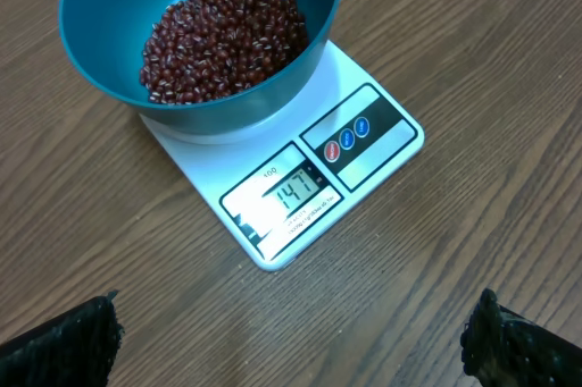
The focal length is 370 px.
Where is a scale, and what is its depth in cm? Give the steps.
Pixel: (281, 174)
Opposite edges: (204, 199), (364, 72)
Apparent span = sqrt((364 - 204)**2 + (199 - 72)**2) = 204 px
True span ~ 15.0 cm
Distance = focal length * true span / apparent span = 370 * 15.0 / 204 = 27.2 cm
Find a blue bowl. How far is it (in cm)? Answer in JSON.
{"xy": [109, 13], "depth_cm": 24.9}
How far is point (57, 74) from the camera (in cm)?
32.8
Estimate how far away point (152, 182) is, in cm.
28.4
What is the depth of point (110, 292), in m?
0.257
